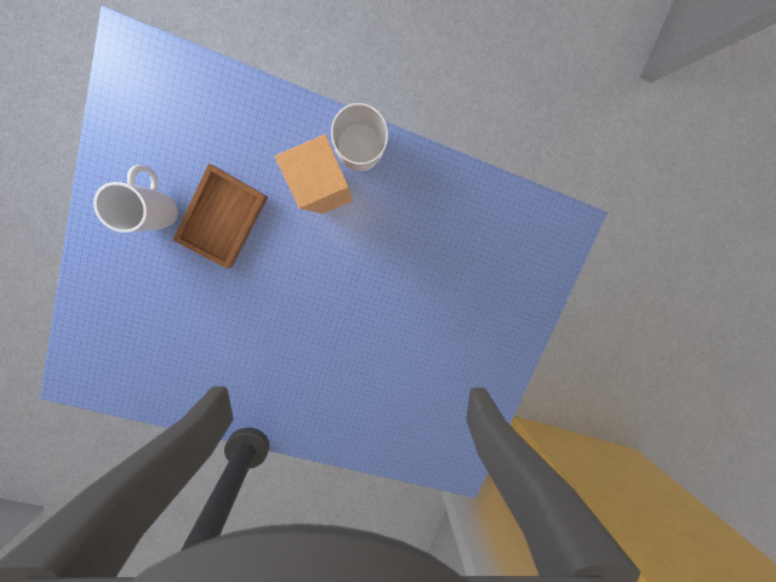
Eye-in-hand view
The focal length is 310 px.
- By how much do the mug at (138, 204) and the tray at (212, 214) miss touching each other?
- about 1.6 centimetres
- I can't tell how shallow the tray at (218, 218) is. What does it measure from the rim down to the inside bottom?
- about 1.5 centimetres
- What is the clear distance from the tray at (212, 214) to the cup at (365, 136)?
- about 15.0 centimetres
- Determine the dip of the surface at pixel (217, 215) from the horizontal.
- about 0°
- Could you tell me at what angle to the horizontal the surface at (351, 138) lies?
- about 0°
